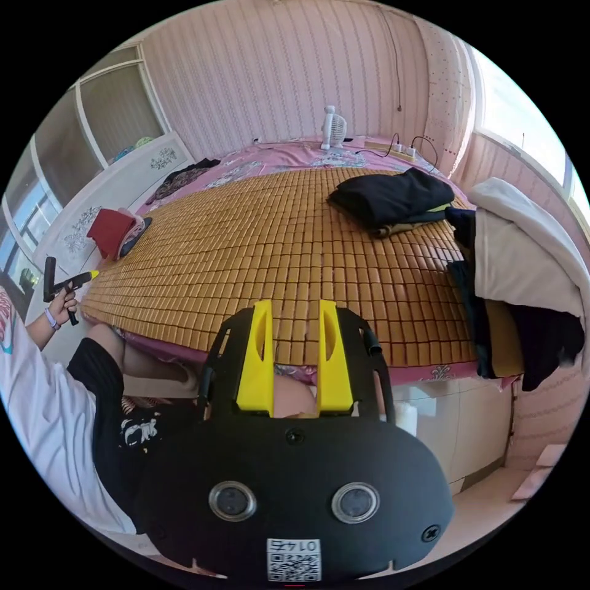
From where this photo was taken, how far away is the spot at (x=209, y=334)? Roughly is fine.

29 centimeters

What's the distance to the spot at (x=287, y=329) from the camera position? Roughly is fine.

27 centimeters

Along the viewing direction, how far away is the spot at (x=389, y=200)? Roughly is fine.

31 centimeters

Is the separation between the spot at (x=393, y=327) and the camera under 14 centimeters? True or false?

false

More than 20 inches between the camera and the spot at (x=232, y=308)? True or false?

false

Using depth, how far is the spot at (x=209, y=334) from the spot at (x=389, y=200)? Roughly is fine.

47 centimeters

